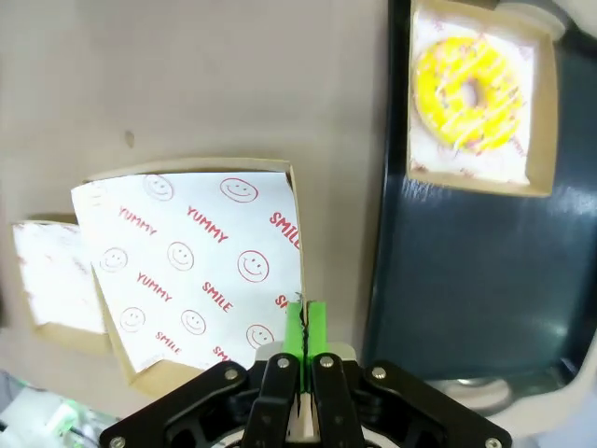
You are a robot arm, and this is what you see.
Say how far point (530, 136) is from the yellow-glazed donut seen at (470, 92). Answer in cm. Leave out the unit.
8.1
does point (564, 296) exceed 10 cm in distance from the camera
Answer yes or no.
yes
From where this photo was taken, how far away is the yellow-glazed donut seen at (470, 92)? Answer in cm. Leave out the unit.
21.4
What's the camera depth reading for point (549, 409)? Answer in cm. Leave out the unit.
33.0
